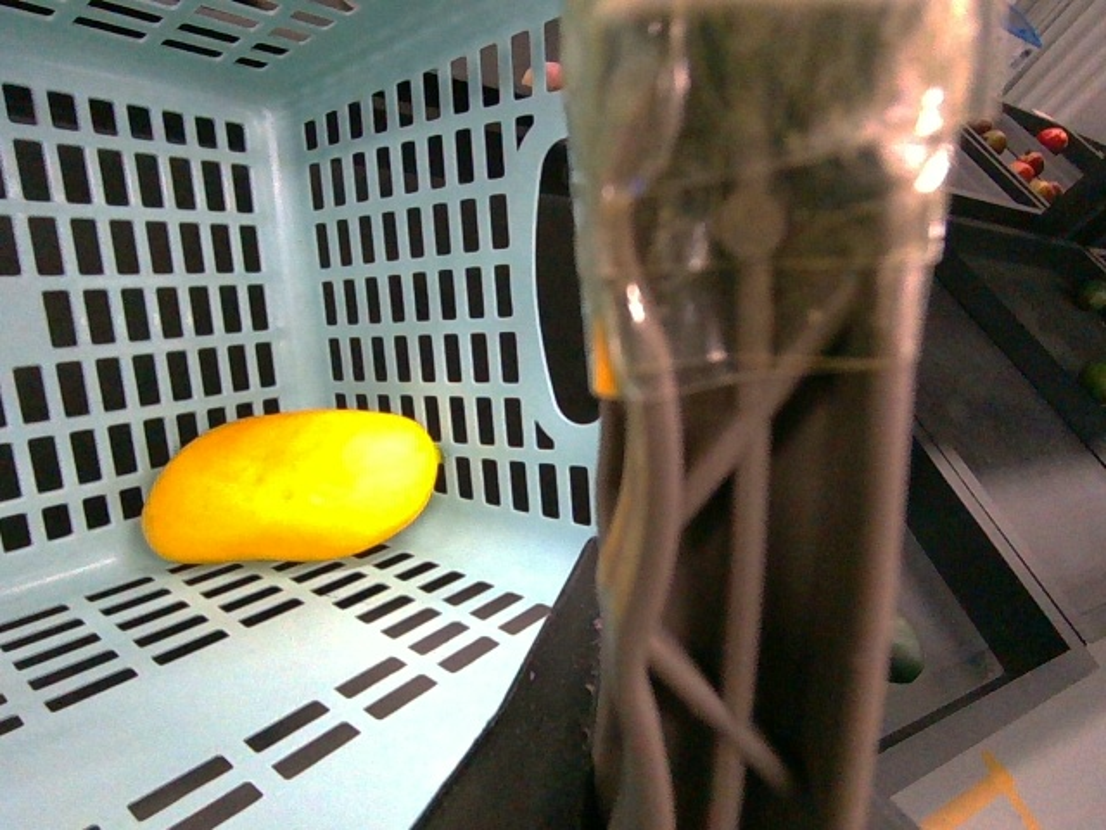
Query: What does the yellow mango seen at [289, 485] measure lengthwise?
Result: 0.112 m
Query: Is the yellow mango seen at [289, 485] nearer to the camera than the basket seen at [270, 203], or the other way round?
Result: the yellow mango
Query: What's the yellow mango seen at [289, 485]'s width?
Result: 0.062 m
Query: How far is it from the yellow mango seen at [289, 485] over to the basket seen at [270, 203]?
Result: 0.140 m
